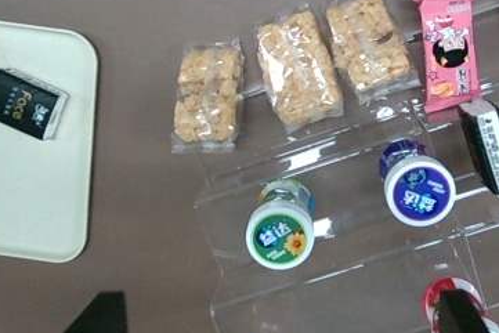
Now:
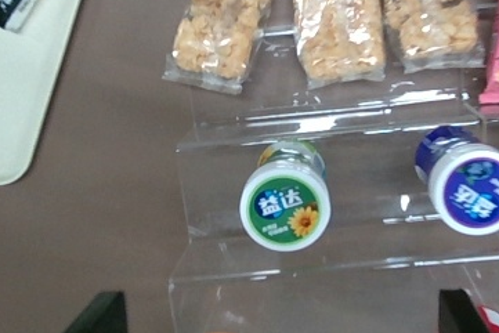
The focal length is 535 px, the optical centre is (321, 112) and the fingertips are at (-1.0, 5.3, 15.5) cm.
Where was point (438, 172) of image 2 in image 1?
[387, 184]
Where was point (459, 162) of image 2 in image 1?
[399, 174]
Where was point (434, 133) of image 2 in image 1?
[388, 149]
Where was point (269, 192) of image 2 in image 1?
[264, 228]
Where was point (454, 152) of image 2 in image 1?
[395, 167]
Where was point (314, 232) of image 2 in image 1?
[305, 250]
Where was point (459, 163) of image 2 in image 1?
[400, 175]
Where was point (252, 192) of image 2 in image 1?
[252, 231]
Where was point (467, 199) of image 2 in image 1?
[413, 200]
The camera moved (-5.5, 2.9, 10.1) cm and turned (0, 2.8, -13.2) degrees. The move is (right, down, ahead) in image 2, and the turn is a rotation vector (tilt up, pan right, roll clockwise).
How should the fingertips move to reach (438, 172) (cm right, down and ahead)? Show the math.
Same point in image 1: (387, 184)
Lens distortion: small
With the camera's turn undone = (387, 184) rotated by (0, -2.8, 13.2) degrees = (343, 194)
Shift in x = 343 − 438 = -95 px
Pixels from centre = 343 − 321 = 22 px
Depth = (focal length × move right − pixels from centre × move ahead) ÷ shift = (535 × (-5.5) − 22 × 10.1) ÷ (-95) = (-2942.5 − 222.2) ÷ (-95) = -3164.7 ÷ (-95) = 33.3 cm
Right of the camera = (x − centre x) × depth ÷ focal length = (438 − 321) × 33.3 ÷ 535 = 7.3 cm
Down from the camera = (y − centre y) × depth ÷ focal length = (172 − 112) × 33.3 ÷ 535 = 3.7 cm
Offset = (right, down, depth) − fingertips = (7.3, 3.7, 33.3) − (-1.0, 5.3, 15.5) = (8.3, -1.6, 17.8) cm
Would closing now pinch that exact spot? no
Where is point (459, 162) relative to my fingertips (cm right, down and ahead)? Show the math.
Same point in image 1: (399, 174)
Lens distortion: small
With the camera's turn undone = (399, 174) rotated by (0, -2.8, 13.2) degrees = (357, 187)
Shift in x = 357 − 459 = -102 px
Pixels from centre = 357 − 321 = 36 px
Depth = (focal length × move right − pixels from centre × move ahead) ÷ shift = (535 × (-5.5) − 36 × 10.1) ÷ (-102) = (-2942.5 − 363.6) ÷ (-102) = -3306.1 ÷ (-102) = 32.4 cm
Right of the camera = (x − centre x) × depth ÷ focal length = (459 − 321) × 32.4 ÷ 535 = 8.4 cm
Down from the camera = (y − centre y) × depth ÷ focal length = (162 − 112) × 32.4 ÷ 535 = 3.0 cm
Offset = (right, down, depth) − fingertips = (8.4, 3.0, 32.4) − (-1.0, 5.3, 15.5) = (9.4, -2.3, 16.9) cm
Would closing now pinch that exact spot? no
